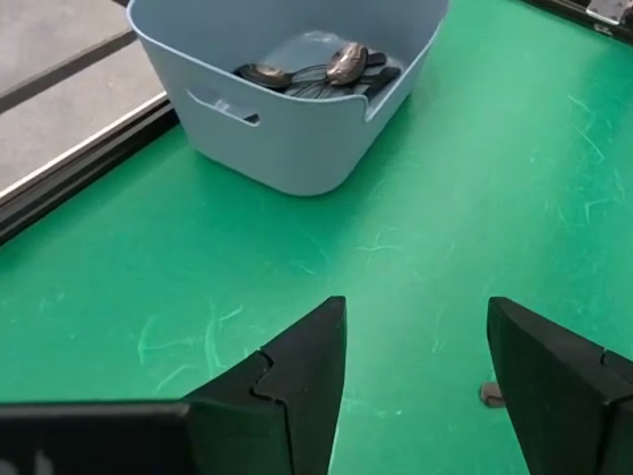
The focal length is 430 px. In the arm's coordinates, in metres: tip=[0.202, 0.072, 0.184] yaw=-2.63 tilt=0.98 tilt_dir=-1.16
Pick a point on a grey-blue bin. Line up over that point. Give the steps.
Grey-blue bin: at (300, 151)
Going straight down, the gripper lands at: (350, 450)
Offset right in the image ≈ -0.049 m
Offset up in the image ≈ 0.186 m
Image right, in the arm's axes = (cos(yaw), sin(yaw)) = (cos(-2.63), sin(-2.63)) = (-0.872, -0.490)
Image up, in the arm's axes = (-sin(yaw), cos(yaw)) = (0.490, -0.872)
Move = offset right × image right + offset up × image up = -0.049 × (-0.872, -0.490) + 0.186 × (0.490, -0.872) = (0.134, -0.138) m
Goal = tip + move = (0.202, 0.072) + (0.134, -0.138) = (0.336, -0.066) m
Distance to move = √(0.134² + (-0.138)²) = 0.192 m
Already lined up (within 0.02 m)? 0.192 ≥ 0.02, so no
